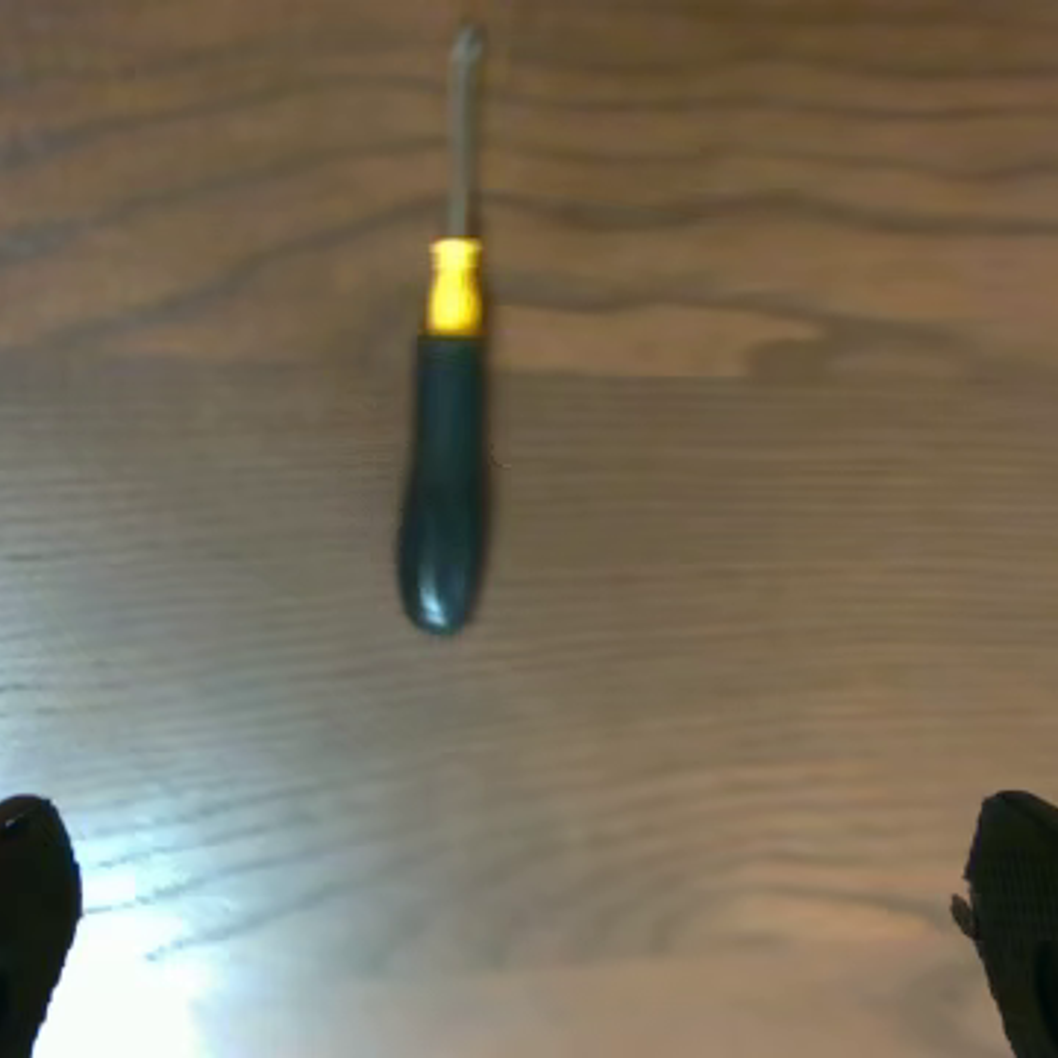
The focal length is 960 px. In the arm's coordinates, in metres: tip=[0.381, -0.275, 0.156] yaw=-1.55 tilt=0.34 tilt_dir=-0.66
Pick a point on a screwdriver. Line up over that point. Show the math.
Screwdriver: at (442, 509)
Spot straight below the gripper: (370, 555)
Error right in the image ≈ 0.016 m
Error up in the image ≈ 0.015 m
Image right, in the arm's axes = (cos(yaw), sin(yaw)) = (cos(-1.55), sin(-1.55)) = (0.021, -1.000)
Image up, in the arm's axes = (-sin(yaw), cos(yaw)) = (1.000, 0.021)
Move = error right · image right + error up · image up = 0.016 · (0.021, -1.000) + 0.015 · (1.000, 0.021) = (0.015, -0.016) m
New position = tip + move = (0.381, -0.275) + (0.015, -0.016) = (0.396, -0.291) m
Length of the move = √(0.015² + (-0.016)²) = 0.022 m
Lined up already (within 0.02 m)? 0.022 ≥ 0.02, so no
